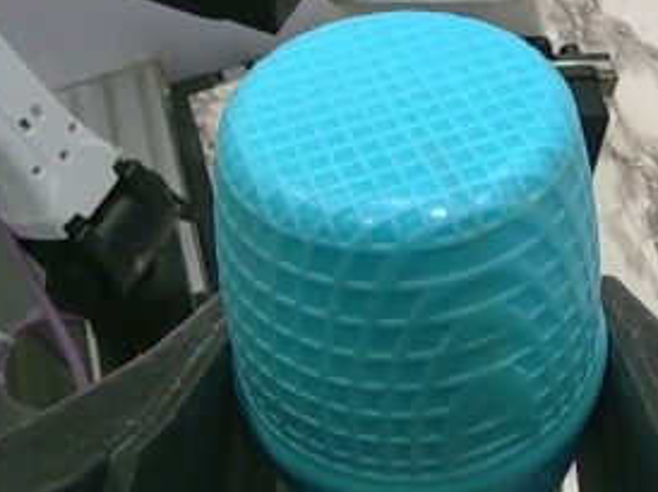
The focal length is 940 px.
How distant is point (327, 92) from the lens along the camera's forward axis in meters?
0.088

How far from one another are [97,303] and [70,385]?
102 mm

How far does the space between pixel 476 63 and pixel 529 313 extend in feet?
0.080

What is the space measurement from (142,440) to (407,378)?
2.4 cm

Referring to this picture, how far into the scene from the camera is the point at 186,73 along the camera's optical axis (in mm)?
908

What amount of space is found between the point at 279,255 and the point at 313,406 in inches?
0.63

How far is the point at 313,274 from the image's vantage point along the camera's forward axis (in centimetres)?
8.0

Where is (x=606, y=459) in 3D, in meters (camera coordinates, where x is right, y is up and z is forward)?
(0.033, -0.025, 0.109)

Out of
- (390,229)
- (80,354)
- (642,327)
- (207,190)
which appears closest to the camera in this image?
(390,229)

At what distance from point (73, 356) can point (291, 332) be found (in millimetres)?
626

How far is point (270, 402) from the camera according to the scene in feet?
0.314

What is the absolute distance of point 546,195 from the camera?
80mm

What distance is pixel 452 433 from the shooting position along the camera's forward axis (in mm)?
86

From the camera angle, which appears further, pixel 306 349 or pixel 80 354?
pixel 80 354

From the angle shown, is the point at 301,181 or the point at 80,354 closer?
the point at 301,181

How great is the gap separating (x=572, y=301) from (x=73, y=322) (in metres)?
0.656

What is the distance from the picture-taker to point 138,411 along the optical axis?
3.78 inches

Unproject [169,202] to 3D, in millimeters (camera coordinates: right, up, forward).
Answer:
(-101, 29, 631)

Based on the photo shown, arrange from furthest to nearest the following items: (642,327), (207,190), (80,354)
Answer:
(207,190)
(80,354)
(642,327)

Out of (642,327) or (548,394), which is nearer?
(548,394)

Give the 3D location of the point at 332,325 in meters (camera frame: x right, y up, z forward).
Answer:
(0.001, -0.007, 0.082)

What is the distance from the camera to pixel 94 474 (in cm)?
7.9

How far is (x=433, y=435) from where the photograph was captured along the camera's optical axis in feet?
0.283
